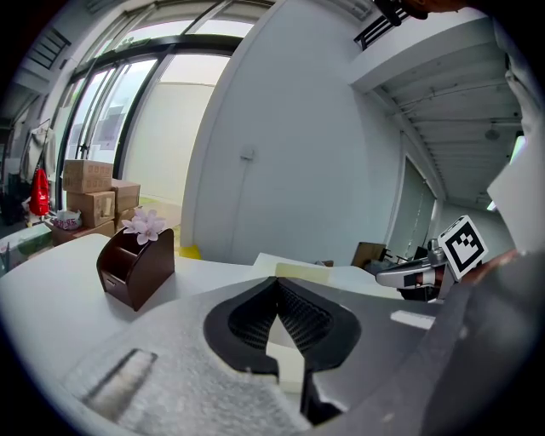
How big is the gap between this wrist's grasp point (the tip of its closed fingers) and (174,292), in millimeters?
273

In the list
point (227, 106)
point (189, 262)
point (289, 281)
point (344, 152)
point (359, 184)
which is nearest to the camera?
point (289, 281)

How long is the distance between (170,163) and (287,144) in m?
1.064

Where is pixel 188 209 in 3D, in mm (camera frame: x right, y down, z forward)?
(-586, -42, 779)

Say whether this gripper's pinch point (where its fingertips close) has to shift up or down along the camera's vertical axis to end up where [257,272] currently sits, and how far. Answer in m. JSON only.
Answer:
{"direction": "down", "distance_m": 0.080}

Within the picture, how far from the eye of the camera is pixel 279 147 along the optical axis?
87.4cm

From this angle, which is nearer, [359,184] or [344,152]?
[344,152]

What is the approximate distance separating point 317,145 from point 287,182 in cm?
41.0

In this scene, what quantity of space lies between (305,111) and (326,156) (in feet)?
1.355

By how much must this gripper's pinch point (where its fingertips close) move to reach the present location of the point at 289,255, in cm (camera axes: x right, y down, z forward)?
(11.9, 29.4, 95.4)

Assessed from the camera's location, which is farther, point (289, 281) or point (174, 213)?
point (174, 213)

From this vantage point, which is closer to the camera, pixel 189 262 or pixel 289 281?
pixel 289 281

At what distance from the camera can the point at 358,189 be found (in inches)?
44.86

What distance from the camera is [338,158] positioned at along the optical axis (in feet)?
3.327

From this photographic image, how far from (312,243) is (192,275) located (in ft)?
3.214

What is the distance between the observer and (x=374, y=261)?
4.341 ft

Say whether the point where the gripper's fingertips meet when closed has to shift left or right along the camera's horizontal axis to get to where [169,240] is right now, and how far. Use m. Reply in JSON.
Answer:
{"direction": "left", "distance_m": 0.248}

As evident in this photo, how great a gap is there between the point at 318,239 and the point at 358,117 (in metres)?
1.316

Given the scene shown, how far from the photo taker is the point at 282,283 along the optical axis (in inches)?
3.74

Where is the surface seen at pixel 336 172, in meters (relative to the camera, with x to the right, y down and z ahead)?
(0.539, -0.374, 1.033)

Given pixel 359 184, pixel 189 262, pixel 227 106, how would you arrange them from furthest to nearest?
pixel 359 184 → pixel 227 106 → pixel 189 262

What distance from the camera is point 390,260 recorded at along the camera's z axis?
4.654ft

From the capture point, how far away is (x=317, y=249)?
112.8 centimetres

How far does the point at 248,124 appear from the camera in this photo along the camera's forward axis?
78.6 centimetres

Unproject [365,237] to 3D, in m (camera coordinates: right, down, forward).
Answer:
(1.049, 0.255, 1.303)

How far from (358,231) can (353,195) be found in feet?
1.336

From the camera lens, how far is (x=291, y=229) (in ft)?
3.343
